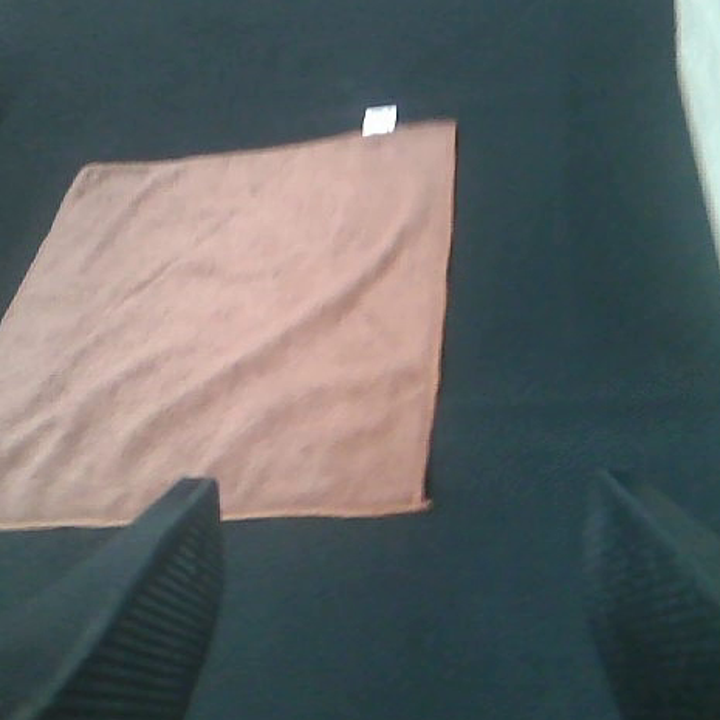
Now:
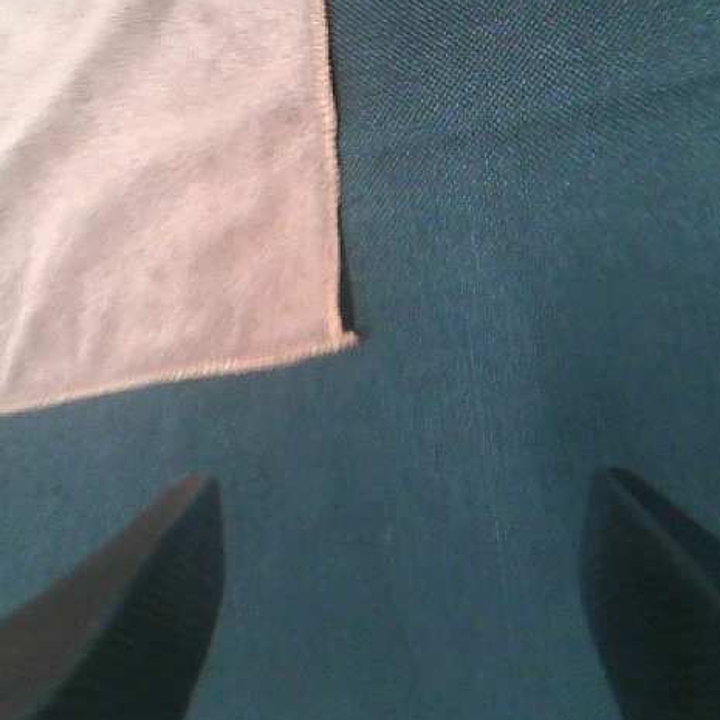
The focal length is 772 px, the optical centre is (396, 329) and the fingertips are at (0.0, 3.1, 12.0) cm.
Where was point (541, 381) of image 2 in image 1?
[550, 550]
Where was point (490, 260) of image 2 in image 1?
[524, 476]
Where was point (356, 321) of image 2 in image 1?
[432, 496]
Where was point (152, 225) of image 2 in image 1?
[308, 422]
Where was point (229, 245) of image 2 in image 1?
[357, 441]
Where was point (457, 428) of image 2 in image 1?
[490, 571]
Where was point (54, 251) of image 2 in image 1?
[238, 427]
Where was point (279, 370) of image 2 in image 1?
[373, 519]
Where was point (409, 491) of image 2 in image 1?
[450, 608]
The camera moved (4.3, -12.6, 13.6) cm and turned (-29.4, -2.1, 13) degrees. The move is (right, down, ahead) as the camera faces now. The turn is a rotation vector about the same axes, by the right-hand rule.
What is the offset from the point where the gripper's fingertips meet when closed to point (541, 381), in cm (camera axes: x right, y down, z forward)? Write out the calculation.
In image 1: (550, 550)
Lens distortion: small
Corrected for the turn = (550, 550) rotated by (29.4, 2.1, -13) degrees = (580, 104)
Shift in y = 104 - 381 = -277 px
Pixels from centre = 104 - 329 = -225 px
Depth = (focal length * move down - pixels from centre * move ahead) / shift = (772 * (-12.6) - (-225) * 13.6) / (-277) = (-9727.2 - (-3060)) / (-277) = -6667.2 / (-277) = 24.1 cm
Right of the camera = (x - centre x) * depth / focal length = (541 - 396) * 24.1 / 772 = 4.5 cm
Down from the camera = (y - centre y) * depth / focal length = (381 - 329) * 24.1 / 772 = 1.6 cm
From the fingertips = (right, down, depth) - fingertips = (4.5, 1.6, 24.1) - (0.0, 3.1, 12.0) = (4.5, -1.5, 12.1) cm
Between the fingers? no
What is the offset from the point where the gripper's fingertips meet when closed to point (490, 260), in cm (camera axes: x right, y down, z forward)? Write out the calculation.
In image 1: (524, 476)
Lens distortion: small
Corrected for the turn = (524, 476) rotated by (29.4, 2.1, -13) degrees = (544, 33)
Shift in y = 33 - 260 = -227 px
Pixels from centre = 33 - 329 = -296 px
Depth = (focal length * move down - pixels from centre * move ahead) / shift = (772 * (-12.6) - (-296) * 13.6) / (-227) = (-9727.2 - (-4025.6)) / (-227) = -5701.6 / (-227) = 25.1 cm
Right of the camera = (x - centre x) * depth / focal length = (490 - 396) * 25.1 / 772 = 3.1 cm
Down from the camera = (y - centre y) * depth / focal length = (260 - 329) * 25.1 / 772 = -2.2 cm
From the fingertips = (right, down, depth) - fingertips = (3.1, -2.2, 25.1) - (0.0, 3.1, 12.0) = (3.1, -5.3, 13.1) cm
Between the fingers? no
